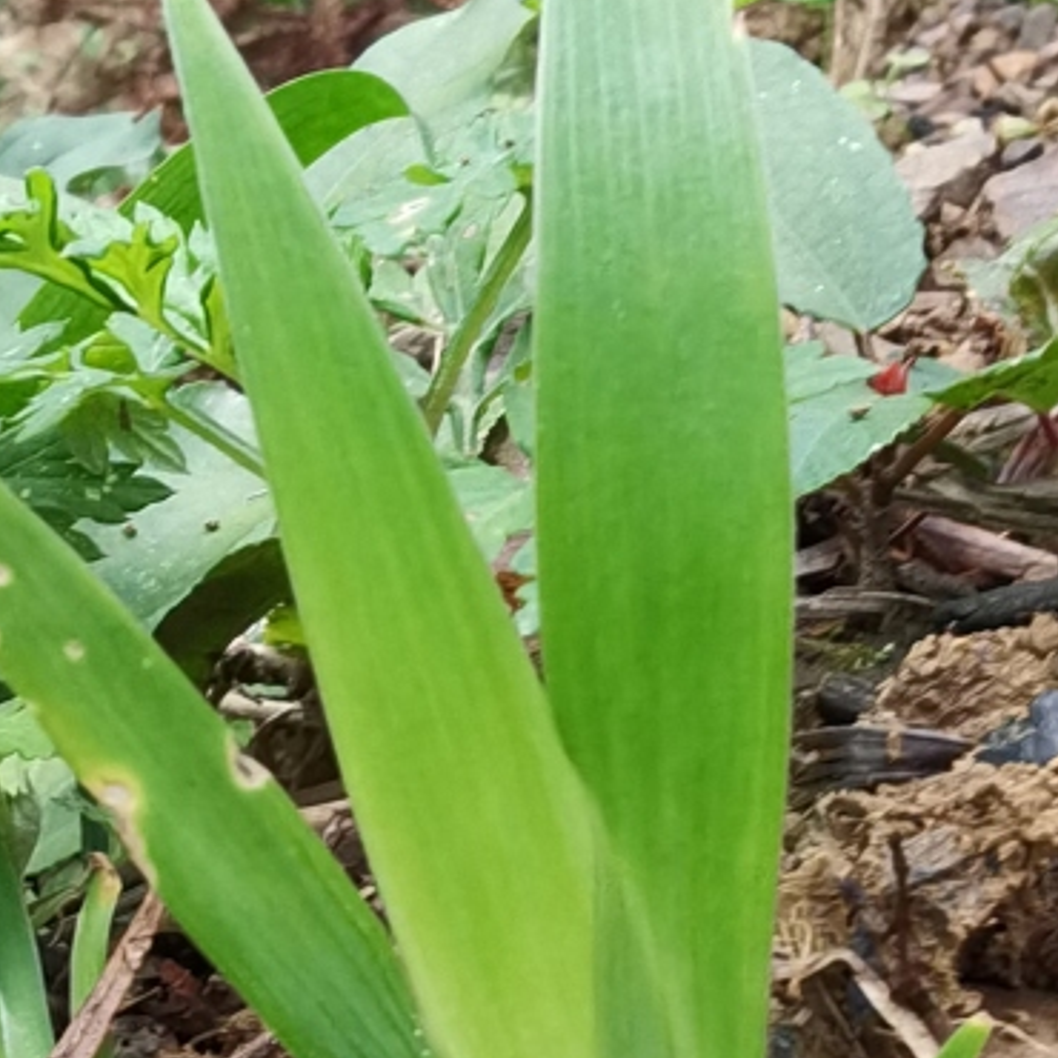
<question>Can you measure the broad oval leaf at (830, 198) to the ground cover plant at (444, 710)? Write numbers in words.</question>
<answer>one hundred fifty-eight millimetres</answer>
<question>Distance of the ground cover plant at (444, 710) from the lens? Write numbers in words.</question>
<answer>two hundred fifty-two millimetres</answer>
